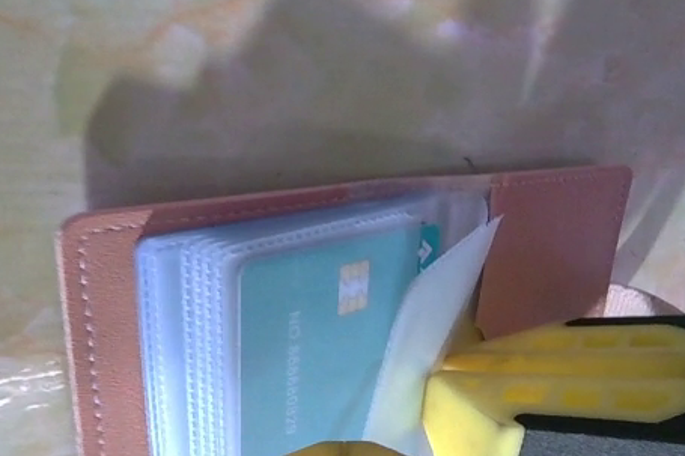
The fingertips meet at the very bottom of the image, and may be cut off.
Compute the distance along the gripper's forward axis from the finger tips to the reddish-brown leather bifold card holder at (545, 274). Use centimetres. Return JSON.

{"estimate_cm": 8.3}

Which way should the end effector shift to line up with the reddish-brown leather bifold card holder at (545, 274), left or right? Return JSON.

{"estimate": "right"}

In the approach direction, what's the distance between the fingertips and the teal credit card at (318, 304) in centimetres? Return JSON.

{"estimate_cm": 3.0}

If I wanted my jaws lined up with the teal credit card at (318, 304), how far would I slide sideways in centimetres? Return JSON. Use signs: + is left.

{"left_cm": 0.5}

